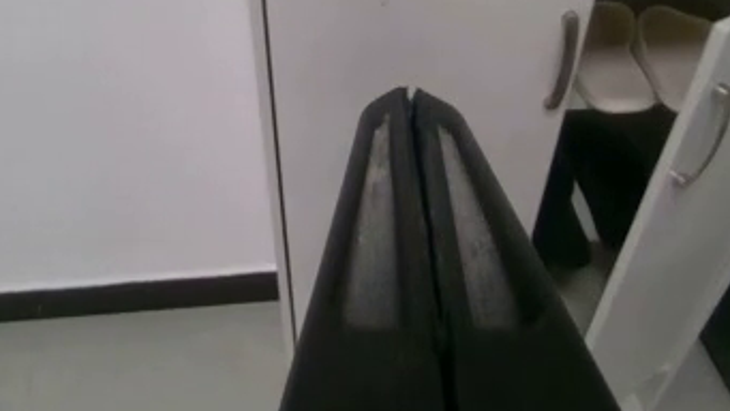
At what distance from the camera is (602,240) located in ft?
2.802

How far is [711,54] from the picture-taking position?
0.443m

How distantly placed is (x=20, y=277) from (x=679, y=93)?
0.954 meters

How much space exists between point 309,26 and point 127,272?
29.03 inches

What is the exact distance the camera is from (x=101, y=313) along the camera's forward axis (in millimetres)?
1152

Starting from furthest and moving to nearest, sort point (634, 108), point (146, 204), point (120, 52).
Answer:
point (146, 204), point (120, 52), point (634, 108)

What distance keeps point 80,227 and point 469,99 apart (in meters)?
0.682

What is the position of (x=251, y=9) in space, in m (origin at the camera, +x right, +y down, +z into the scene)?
(-0.077, -0.133, 0.464)

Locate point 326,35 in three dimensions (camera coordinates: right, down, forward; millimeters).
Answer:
(-28, -123, 495)

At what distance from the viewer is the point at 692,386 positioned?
112.5 cm

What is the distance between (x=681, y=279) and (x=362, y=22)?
43.8 centimetres

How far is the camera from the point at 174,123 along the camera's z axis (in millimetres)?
894

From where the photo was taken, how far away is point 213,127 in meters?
0.906

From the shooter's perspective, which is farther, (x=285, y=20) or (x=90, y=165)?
(x=90, y=165)

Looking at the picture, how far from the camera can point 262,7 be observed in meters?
0.462

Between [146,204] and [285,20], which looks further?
[146,204]

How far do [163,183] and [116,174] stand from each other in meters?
0.064

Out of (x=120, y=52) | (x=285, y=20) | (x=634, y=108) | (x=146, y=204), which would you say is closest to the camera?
(x=285, y=20)

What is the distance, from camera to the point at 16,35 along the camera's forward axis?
0.772 metres

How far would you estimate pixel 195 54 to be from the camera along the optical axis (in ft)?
2.695

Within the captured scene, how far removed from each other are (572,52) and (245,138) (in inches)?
19.70

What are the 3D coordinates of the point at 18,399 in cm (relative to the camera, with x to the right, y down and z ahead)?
(-52.3, 29.1, 106.7)
